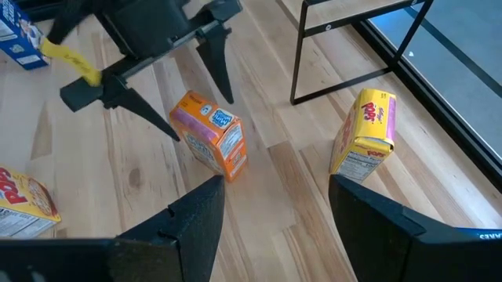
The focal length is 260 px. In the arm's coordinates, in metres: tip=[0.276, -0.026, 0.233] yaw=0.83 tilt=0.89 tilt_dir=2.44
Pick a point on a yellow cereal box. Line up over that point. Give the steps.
Yellow cereal box: pixel (363, 147)
Where the gripper would land: (273, 255)
Gap right in the picture ≈ 0.095 m
Gap up in the picture ≈ 0.089 m
Picture right, in the arm's axes = (cos(yaw), sin(yaw)) = (cos(0.83), sin(0.83)) = (0.675, 0.738)
Picture up, in the arm's axes = (-sin(yaw), cos(yaw)) = (-0.738, 0.675)
Move = gap right · picture right + gap up · picture up = 0.095 · (0.675, 0.738) + 0.089 · (-0.738, 0.675) = (-0.002, 0.130) m
Target = tip + move = (0.276, -0.026) + (-0.002, 0.130) = (0.274, 0.104) m
Length of the move = √((-0.002)² + 0.130²) = 0.130 m
Lined up already (within 0.02 m)? 0.130 ≥ 0.02, so no
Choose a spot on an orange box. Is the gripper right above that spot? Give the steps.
Orange box: pixel (208, 126)
Where the gripper would land: (273, 255)
Gap right in the picture ≈ -0.067 m
Gap up in the picture ≈ 0.110 m
Picture right, in the arm's axes = (cos(yaw), sin(yaw)) = (cos(0.83), sin(0.83)) = (0.675, 0.738)
Picture up, in the arm's axes = (-sin(yaw), cos(yaw)) = (-0.738, 0.675)
Move = gap right · picture right + gap up · picture up = -0.067 · (0.675, 0.738) + 0.110 · (-0.738, 0.675) = (-0.126, 0.025) m
Target = tip + move = (0.276, -0.026) + (-0.126, 0.025) = (0.150, -0.001) m
Length of the move = √((-0.126)² + 0.025²) = 0.128 m
Lined up (within 0.02 m)? 0.128 ≥ 0.02, so no
